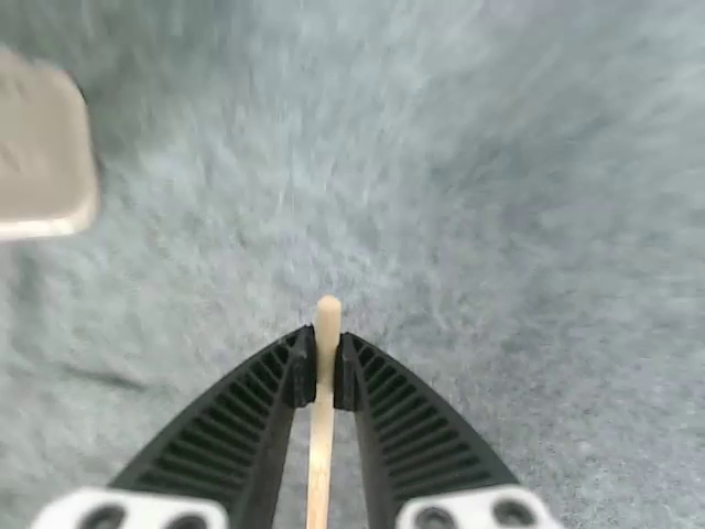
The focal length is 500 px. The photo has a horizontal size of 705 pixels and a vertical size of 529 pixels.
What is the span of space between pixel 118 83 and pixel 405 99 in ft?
0.46

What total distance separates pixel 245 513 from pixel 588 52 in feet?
0.87

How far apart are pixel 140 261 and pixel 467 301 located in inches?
6.59

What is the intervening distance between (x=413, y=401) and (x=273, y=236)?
0.542 feet

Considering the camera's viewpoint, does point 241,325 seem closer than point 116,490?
No

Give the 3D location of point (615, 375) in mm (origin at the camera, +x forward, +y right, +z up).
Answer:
(272, 137, -60)

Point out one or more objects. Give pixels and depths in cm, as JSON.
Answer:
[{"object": "held chopstick", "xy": [325, 314], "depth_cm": 12.9}]

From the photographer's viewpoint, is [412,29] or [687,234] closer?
[412,29]

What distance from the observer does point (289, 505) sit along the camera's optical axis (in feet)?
0.86

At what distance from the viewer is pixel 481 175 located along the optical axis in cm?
25.6

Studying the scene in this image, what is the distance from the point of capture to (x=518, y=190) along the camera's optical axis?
25.9 cm

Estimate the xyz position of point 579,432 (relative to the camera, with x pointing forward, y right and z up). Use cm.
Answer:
(27.3, 11.9, -9.1)

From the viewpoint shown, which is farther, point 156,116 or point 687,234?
point 687,234

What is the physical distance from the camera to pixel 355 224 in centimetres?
25.4

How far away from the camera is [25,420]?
0.25 meters

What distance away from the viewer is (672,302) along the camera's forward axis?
271mm

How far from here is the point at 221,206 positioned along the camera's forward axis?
9.75 inches

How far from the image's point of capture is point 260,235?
0.823ft
